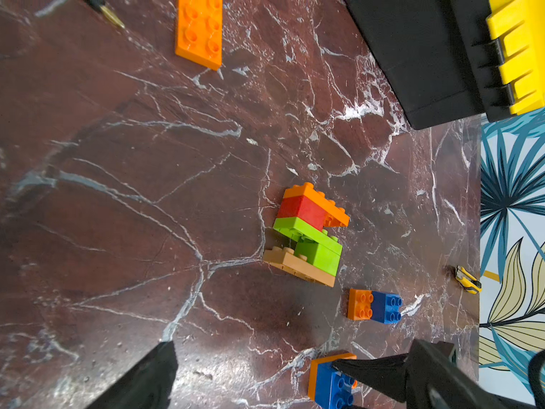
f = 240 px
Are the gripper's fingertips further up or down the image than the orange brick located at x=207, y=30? The gripper's fingertips are further down in the image.
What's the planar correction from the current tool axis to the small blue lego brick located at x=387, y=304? Shift 113 mm right and 129 mm down.
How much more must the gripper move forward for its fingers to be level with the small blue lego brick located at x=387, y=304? Approximately 147 mm.
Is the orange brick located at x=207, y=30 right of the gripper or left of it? That's left.
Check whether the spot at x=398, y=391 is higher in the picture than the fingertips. No.
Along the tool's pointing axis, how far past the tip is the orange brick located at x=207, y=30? About 158 mm, forward only.
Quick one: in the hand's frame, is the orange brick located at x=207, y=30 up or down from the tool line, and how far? 122 mm up relative to the gripper axis.
